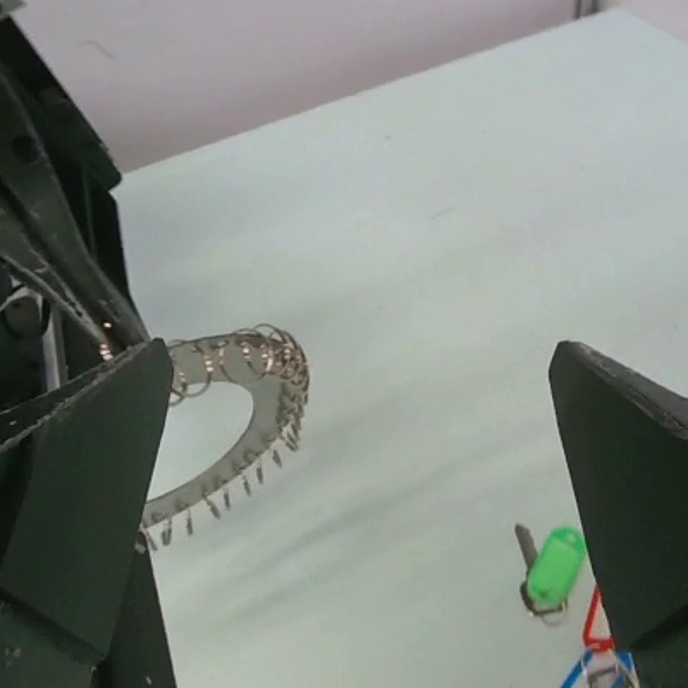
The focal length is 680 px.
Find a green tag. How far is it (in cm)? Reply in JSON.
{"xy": [554, 571], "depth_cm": 38.0}
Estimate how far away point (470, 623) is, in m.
0.371
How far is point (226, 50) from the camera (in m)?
0.743
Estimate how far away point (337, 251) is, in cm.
59.6
